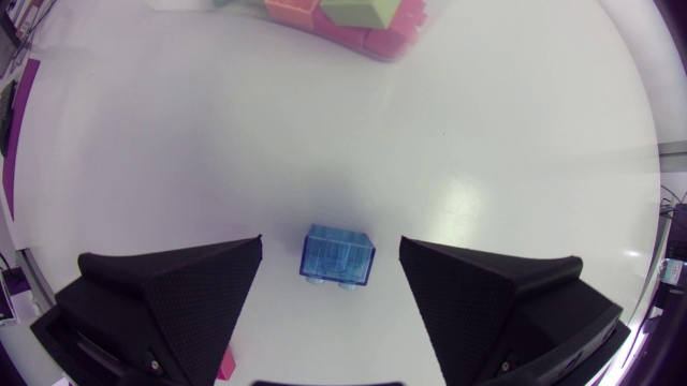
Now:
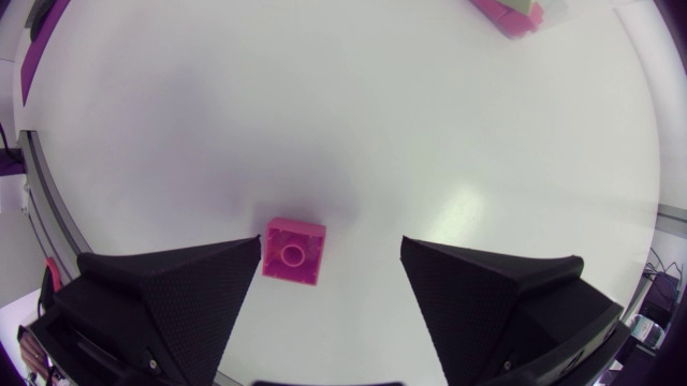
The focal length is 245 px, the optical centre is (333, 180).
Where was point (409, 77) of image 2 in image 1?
[252, 183]
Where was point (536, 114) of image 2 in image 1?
[447, 151]
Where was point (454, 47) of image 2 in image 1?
[301, 117]
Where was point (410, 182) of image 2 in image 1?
[283, 291]
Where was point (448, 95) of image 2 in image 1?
[301, 187]
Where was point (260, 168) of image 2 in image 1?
hidden
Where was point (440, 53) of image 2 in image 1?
[283, 134]
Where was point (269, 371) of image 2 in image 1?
out of view
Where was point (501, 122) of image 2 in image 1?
[387, 190]
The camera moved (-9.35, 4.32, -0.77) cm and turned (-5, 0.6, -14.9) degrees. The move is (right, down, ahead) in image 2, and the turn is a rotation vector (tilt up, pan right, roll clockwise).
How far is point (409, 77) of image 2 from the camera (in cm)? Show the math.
In image 1: (252, 183)
Lens distortion: too large to triangulate
Estimated depth ≈ 14.1 cm
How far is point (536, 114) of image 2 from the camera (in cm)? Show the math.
In image 1: (447, 151)
Lens distortion: too large to triangulate
Estimated depth ≈ 14.2 cm
